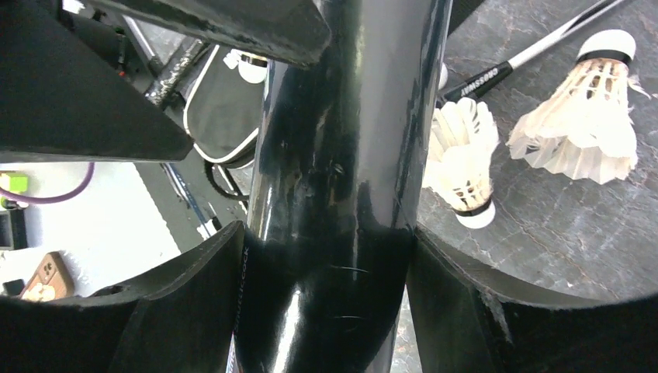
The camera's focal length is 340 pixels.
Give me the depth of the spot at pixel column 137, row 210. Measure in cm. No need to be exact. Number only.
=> 43
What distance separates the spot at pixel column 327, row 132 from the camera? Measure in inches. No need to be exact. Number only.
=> 4
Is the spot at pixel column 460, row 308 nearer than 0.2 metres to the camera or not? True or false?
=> true
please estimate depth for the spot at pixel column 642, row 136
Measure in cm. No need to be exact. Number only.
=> 20
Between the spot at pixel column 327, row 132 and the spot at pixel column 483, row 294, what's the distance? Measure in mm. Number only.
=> 60
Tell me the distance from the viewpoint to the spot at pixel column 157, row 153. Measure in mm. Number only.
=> 136
